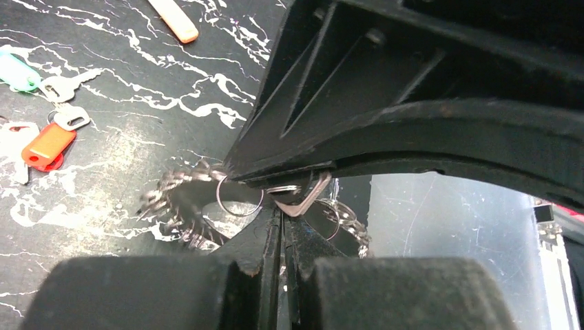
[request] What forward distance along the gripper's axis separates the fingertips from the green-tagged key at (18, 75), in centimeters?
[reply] approx. 14.4 cm
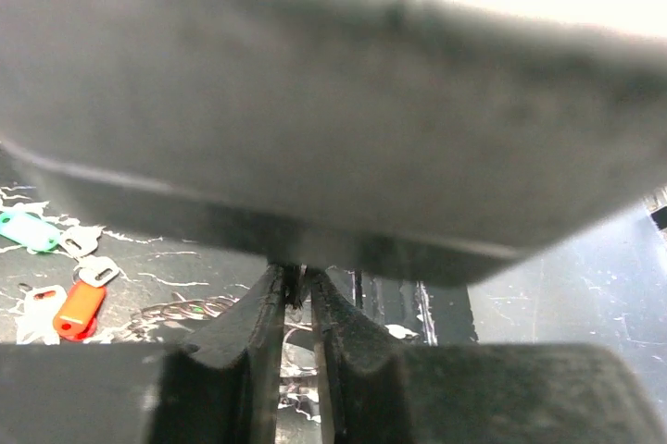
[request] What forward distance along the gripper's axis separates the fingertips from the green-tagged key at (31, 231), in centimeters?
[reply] approx. 10.4 cm
